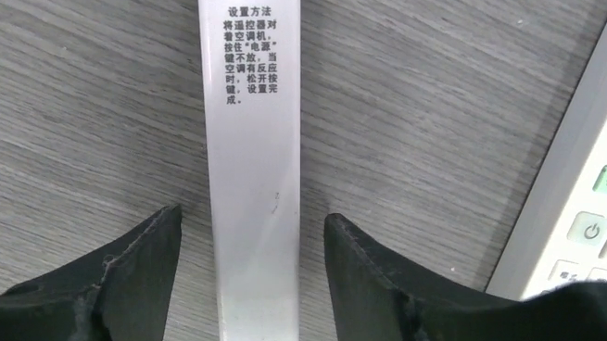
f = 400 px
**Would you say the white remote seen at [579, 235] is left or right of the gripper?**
Right

